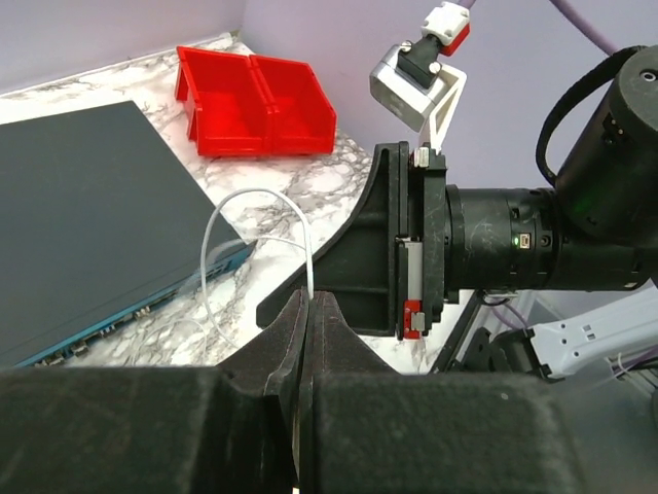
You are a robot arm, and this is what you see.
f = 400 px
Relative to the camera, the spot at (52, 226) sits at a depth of 17.6 in.
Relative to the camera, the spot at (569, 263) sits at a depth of 7.8 in.
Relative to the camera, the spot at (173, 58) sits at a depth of 28.8 in.
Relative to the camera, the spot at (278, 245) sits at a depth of 24.0 in.
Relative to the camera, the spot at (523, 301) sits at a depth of 30.3 in.
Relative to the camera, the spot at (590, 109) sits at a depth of 23.6 in.
